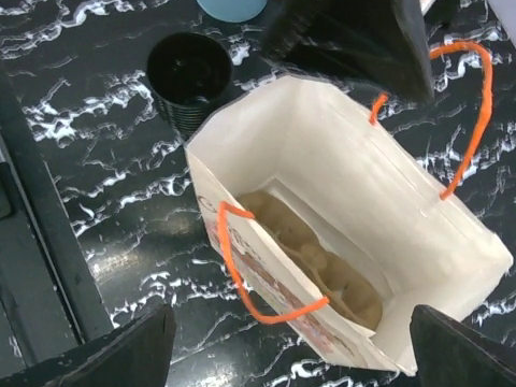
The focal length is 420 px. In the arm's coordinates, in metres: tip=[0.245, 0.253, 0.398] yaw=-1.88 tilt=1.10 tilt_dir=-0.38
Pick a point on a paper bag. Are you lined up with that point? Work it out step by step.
Paper bag: at (296, 141)
Spot straight below the gripper: (254, 340)
Error right in the picture ≈ 0.031 m
Error up in the picture ≈ 0.185 m
Picture right, in the arm's axes = (cos(yaw), sin(yaw)) = (cos(-1.88), sin(-1.88)) = (-0.304, -0.953)
Picture up, in the arm's axes = (-sin(yaw), cos(yaw)) = (0.953, -0.304)
Move = error right * picture right + error up * picture up = 0.031 * (-0.304, -0.953) + 0.185 * (0.953, -0.304) = (0.167, -0.086) m
New position = tip + move = (0.245, 0.253) + (0.167, -0.086) = (0.412, 0.167) m
Distance to move = sqrt(0.167^2 + (-0.086)^2) = 0.188 m
Lined up (within 0.02 m)? 0.188 >= 0.02, so no
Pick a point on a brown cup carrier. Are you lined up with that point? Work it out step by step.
Brown cup carrier: at (269, 213)
Spot straight below the gripper: (254, 340)
Error right in the picture ≈ 0.015 m
Error up in the picture ≈ 0.157 m
Picture right, in the arm's axes = (cos(yaw), sin(yaw)) = (cos(-1.88), sin(-1.88)) = (-0.304, -0.953)
Picture up, in the arm's axes = (-sin(yaw), cos(yaw)) = (0.953, -0.304)
Move = error right * picture right + error up * picture up = 0.015 * (-0.304, -0.953) + 0.157 * (0.953, -0.304) = (0.145, -0.062) m
New position = tip + move = (0.245, 0.253) + (0.145, -0.062) = (0.390, 0.191) m
Distance to move = sqrt(0.145^2 + (-0.062)^2) = 0.158 m
Lined up (within 0.02 m)? 0.158 >= 0.02, so no
